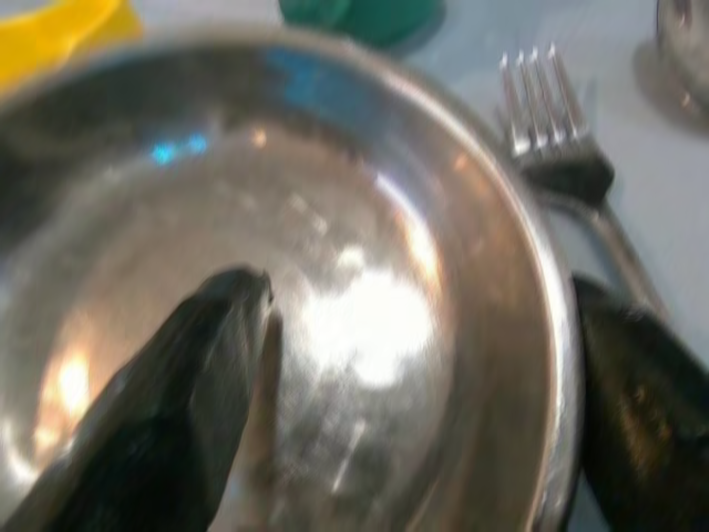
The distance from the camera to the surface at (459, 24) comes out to 6.8 in.
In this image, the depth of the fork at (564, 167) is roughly 4.8 in.
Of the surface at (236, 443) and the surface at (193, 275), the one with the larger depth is the surface at (193, 275).
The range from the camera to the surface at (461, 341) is 4.0 in.
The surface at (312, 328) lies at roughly 4.5 in from the camera.
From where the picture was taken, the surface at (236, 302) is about 3.2 in away.
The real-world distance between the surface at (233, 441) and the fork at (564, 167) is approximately 4.2 in.
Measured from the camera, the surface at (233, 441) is 3.1 in away.
